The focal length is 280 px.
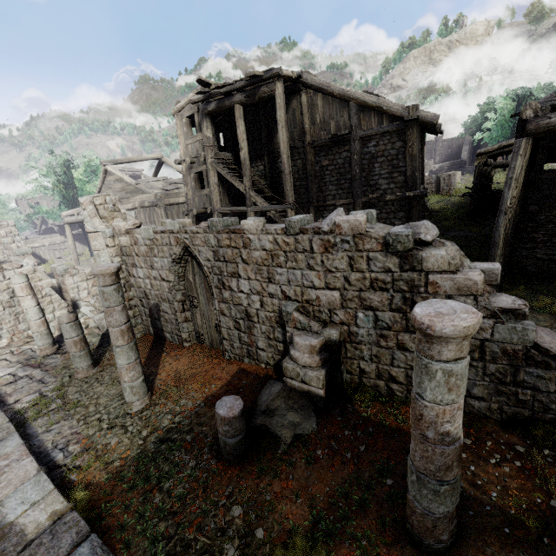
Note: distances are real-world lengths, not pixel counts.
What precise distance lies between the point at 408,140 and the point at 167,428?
13.3m

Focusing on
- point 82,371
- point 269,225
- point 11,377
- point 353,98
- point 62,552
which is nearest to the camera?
point 62,552

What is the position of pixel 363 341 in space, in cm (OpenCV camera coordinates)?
(188, 141, 612)

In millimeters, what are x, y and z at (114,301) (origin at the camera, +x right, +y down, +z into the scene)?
(-3909, 550, 6637)

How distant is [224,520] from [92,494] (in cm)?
266

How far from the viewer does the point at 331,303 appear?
6.24m

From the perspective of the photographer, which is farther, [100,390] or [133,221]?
[133,221]

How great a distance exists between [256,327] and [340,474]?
398 centimetres

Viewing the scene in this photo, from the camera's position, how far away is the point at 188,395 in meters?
7.48

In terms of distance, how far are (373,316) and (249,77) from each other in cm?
1140

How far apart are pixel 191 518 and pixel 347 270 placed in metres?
5.18

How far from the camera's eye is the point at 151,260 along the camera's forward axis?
9.66m

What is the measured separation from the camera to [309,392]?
6207mm

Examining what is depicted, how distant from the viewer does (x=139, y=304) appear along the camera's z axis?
11.1 m

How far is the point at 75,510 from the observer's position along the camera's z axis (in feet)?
15.8

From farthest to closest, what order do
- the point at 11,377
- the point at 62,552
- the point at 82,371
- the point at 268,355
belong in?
the point at 11,377 > the point at 82,371 > the point at 268,355 > the point at 62,552

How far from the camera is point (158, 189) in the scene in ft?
65.1

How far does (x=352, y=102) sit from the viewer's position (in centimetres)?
1241

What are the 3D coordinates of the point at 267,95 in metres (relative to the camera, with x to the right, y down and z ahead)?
(-0.47, -8.00, 12.16)

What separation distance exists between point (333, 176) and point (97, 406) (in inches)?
516

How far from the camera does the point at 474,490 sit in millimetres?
4086

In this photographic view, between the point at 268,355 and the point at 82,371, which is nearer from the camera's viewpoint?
the point at 268,355

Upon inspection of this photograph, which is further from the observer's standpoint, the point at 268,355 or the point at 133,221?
the point at 133,221
